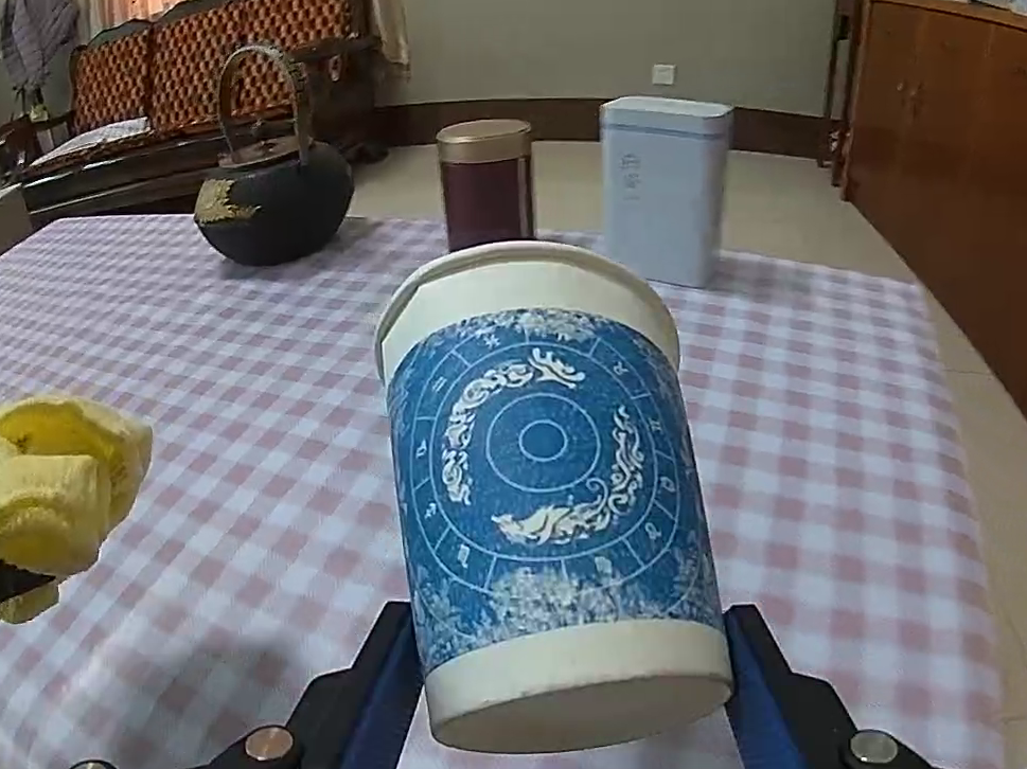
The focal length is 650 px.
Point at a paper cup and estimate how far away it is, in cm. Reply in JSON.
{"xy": [563, 587], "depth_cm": 9.1}
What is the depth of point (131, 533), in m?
0.267
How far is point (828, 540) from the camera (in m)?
0.259
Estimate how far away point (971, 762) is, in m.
0.177
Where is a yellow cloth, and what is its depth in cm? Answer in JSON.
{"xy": [33, 481], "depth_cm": 10.3}
